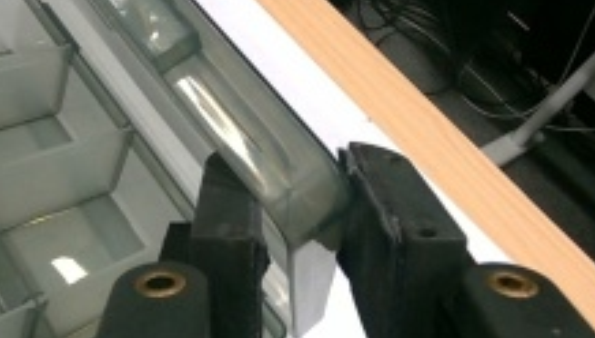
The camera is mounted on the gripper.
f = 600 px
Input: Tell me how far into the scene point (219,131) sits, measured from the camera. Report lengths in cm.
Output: The camera is 9.1 cm from point (219,131).
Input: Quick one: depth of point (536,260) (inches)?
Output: 15.1 in.
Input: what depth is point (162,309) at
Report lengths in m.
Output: It's 0.064 m away.
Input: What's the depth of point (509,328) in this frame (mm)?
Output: Roughly 64 mm from the viewpoint.
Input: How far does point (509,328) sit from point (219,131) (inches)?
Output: About 1.9 in, straight-line.
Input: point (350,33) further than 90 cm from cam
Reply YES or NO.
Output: NO
